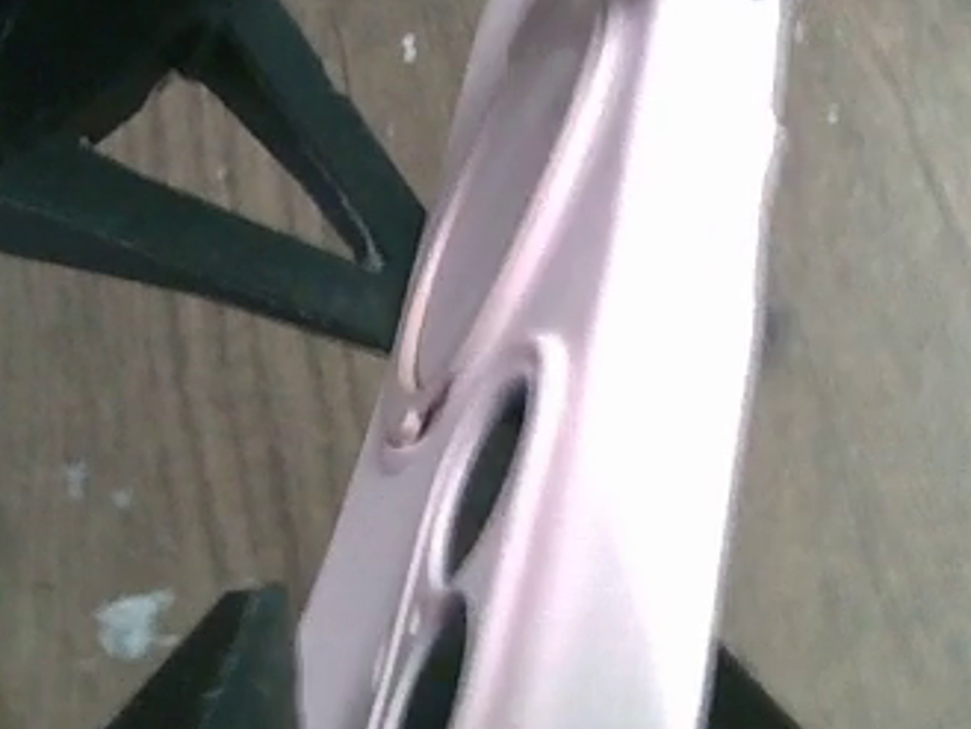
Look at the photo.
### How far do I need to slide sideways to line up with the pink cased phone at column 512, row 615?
0.4 centimeters right

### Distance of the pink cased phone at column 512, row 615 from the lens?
approximately 7.0 centimeters

